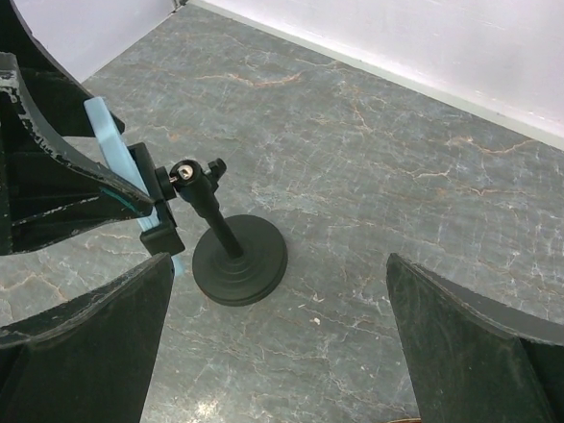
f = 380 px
Tell me how far into the scene the surface at 82,183 sits, measured from the camera.
=> Approximately 194 mm.
Tell me how far into the scene the surface at 405,19 sits, measured from the camera.
=> Approximately 510 mm.
Tell me how far into the scene the surface at 286,164 sits, measured from the camera.
=> Approximately 511 mm.
Tell me how far into the scene the surface at 237,229 sits, measured from the camera.
=> Approximately 452 mm.
Tell me how far into the scene the surface at 174,404 sits, measured from the camera.
=> Approximately 377 mm.
Tell me how far into the scene the surface at 100,179 sits, measured from the camera.
=> Approximately 198 mm.
